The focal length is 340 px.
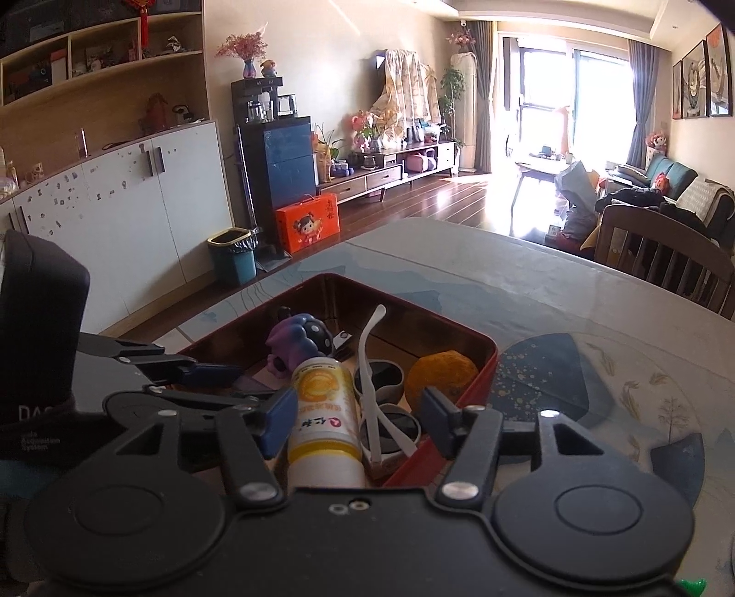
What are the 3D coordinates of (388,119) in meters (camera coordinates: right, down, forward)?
(0.266, -1.915, 2.979)

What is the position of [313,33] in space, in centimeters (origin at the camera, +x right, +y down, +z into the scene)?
(-39.3, -230.9, 209.6)

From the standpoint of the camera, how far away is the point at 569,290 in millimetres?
397

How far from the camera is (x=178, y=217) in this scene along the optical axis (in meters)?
1.66

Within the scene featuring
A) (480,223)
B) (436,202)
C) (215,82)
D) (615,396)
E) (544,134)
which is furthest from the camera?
(544,134)

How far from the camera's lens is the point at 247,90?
1.84 meters

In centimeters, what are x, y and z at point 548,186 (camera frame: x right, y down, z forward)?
(186.2, -127.5, 288.4)

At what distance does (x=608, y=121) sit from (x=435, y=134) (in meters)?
2.33

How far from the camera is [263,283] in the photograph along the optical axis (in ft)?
1.45

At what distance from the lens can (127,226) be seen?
1.44 m

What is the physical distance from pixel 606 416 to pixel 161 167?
6.482 feet

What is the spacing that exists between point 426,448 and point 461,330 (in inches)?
4.13

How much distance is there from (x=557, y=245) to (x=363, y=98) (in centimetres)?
221.1

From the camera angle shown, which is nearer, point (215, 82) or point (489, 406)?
point (489, 406)

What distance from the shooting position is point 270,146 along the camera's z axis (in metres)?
1.93

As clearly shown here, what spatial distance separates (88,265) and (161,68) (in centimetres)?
123.7

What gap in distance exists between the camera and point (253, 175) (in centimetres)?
204.7

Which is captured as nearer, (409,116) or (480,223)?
(480,223)

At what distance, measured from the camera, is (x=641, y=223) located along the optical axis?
0.68m

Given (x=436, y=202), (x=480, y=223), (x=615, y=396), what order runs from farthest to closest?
1. (x=436, y=202)
2. (x=480, y=223)
3. (x=615, y=396)

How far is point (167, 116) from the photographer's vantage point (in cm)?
158.3

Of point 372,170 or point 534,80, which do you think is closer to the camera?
point 372,170

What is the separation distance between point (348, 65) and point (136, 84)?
192.3cm
